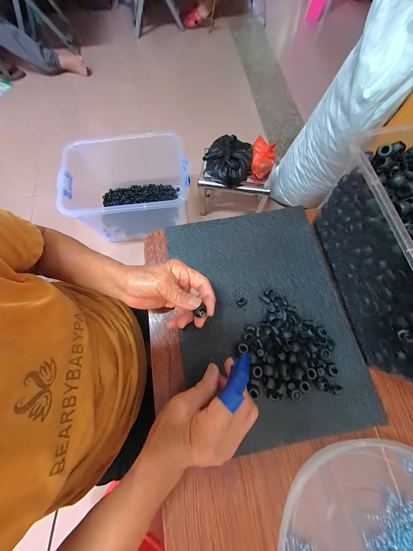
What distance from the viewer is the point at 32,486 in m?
0.17

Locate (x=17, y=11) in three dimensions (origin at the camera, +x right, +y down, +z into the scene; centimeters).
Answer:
(-106.3, -148.0, 108.7)

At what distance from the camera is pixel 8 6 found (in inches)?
42.95

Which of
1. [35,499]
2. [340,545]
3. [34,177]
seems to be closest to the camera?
[35,499]

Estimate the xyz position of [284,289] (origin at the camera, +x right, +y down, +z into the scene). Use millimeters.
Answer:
(121, 21, 300)

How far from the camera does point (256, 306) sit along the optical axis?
295 mm

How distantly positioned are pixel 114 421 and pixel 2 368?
0.565ft

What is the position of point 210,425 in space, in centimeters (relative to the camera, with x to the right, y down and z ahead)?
(0.3, 13.1, 16.9)

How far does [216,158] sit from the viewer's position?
2.441ft

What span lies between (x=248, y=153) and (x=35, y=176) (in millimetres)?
1795

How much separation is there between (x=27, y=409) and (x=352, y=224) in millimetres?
416

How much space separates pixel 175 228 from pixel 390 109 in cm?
56.2

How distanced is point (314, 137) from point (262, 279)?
23.48 inches

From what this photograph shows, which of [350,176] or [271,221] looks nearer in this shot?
[350,176]

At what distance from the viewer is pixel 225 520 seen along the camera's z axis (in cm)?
23.2

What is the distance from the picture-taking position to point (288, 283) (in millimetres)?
304

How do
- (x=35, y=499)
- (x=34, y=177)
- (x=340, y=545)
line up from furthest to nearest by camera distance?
(x=34, y=177)
(x=340, y=545)
(x=35, y=499)

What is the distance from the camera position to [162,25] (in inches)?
62.84

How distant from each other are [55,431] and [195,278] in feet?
0.72

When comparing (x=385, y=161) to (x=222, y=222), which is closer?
(x=385, y=161)

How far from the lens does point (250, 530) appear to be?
0.23 meters

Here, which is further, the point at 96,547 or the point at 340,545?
the point at 340,545

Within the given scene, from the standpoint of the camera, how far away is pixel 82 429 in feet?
0.76
